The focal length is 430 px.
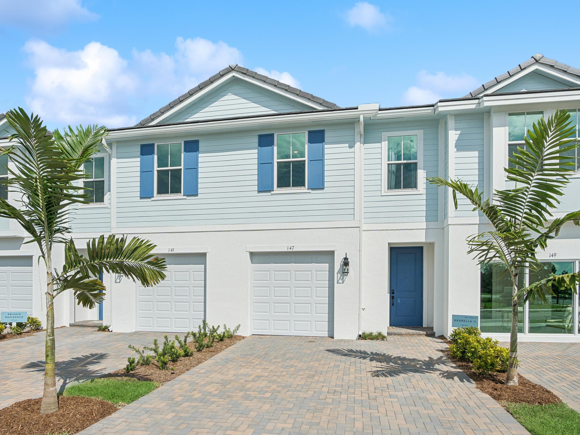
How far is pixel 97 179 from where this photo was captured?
13.6 m

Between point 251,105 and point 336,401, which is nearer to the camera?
point 336,401

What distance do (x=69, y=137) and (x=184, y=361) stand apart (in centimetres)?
495

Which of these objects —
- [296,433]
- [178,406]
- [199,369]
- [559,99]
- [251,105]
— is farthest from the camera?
[251,105]

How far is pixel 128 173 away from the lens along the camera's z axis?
13.0 metres

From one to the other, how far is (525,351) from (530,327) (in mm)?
1210

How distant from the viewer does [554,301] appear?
10570mm

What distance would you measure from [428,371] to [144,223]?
8.73 m

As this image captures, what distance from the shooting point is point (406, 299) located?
1220 cm

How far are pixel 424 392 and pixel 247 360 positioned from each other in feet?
12.1

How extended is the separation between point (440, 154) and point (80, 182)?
10.8 meters

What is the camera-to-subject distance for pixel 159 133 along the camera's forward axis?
12.5 metres

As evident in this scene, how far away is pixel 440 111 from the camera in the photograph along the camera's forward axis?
1109cm

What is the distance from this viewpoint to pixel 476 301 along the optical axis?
10.8m

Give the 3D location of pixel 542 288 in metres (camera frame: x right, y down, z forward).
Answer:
(5.35, 1.49, 9.18)

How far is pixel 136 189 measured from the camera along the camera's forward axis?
1291cm

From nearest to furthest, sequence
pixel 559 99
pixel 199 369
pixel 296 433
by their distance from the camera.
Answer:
pixel 296 433, pixel 199 369, pixel 559 99

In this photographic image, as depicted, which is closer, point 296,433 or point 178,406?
point 296,433

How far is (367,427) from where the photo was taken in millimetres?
5542

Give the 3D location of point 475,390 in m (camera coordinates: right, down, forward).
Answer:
(3.00, 2.79, 7.01)

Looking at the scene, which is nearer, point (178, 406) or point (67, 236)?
point (178, 406)

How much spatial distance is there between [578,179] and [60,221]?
11037 mm

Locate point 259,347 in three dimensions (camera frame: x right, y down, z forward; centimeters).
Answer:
(-72, 310, 1035)
